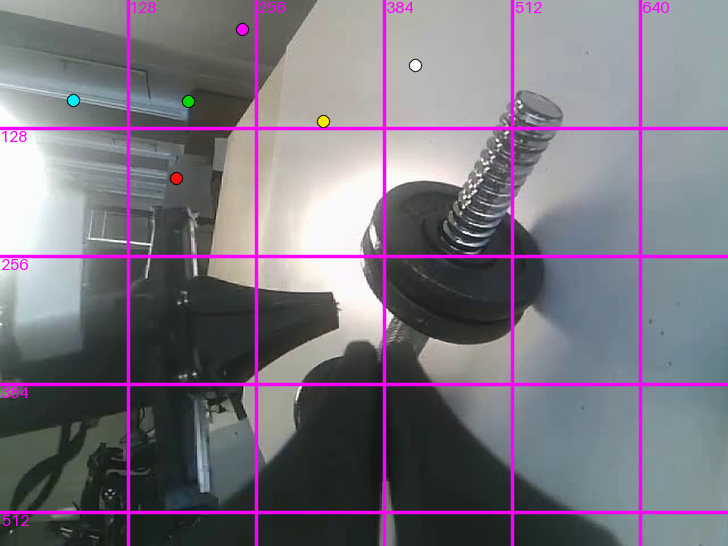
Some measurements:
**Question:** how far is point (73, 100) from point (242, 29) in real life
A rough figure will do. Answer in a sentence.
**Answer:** The actual distance between point (242, 29) and point (73, 100) is close to 1.4 meters.

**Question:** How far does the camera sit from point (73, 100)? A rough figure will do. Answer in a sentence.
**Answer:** The range from the camera to point (73, 100) is 2.9 meters.

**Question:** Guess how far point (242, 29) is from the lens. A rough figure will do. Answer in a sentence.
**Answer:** Point (242, 29) sits 2.0 meters from the camera.

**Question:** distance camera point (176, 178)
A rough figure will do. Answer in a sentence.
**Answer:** The camera depth at point (176, 178) is 2.6 meters.

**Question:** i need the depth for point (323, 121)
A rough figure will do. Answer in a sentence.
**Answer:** The distance between the lens and point (323, 121) is 0.8 meters.

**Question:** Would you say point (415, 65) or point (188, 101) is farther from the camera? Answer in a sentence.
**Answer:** Between point (415, 65) and point (188, 101), the more distant from the lens is point (188, 101).

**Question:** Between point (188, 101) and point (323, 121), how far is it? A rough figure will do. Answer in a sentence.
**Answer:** Between point (323, 121) and point (188, 101), the distance is 2.2 meters.

